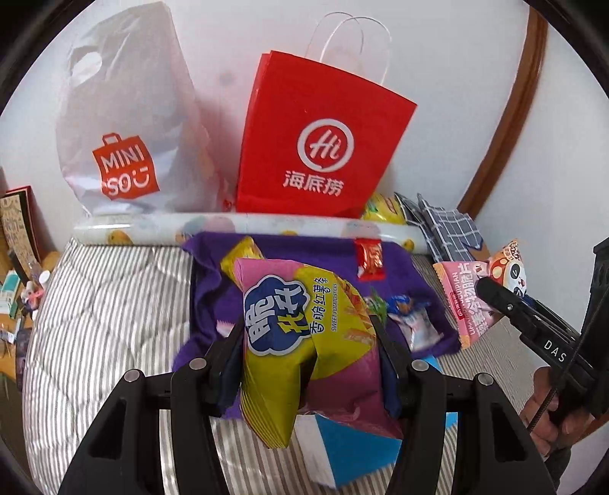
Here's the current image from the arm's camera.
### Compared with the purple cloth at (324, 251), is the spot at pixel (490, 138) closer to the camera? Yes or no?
no

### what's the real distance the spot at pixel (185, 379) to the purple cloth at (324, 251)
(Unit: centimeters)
approx. 30 centimeters

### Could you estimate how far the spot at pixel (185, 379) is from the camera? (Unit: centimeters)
approx. 6 centimeters

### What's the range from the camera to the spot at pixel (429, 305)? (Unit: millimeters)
approx. 318 millimeters

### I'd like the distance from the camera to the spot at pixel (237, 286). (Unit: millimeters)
approx. 266 millimeters

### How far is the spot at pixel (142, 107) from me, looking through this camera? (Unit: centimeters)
approx. 16 centimeters

